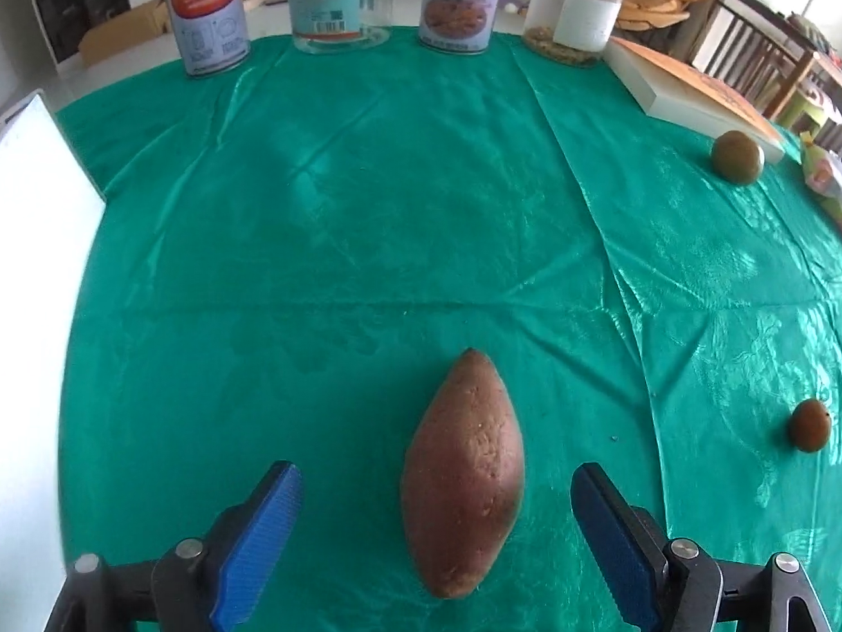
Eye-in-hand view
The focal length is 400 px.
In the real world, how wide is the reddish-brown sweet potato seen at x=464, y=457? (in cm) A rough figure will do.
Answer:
4 cm.
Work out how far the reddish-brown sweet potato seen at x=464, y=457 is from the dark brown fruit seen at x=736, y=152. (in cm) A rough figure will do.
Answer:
32 cm.
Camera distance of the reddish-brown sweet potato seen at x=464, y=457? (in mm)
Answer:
113 mm.
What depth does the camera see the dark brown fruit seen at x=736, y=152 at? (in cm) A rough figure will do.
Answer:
22 cm.
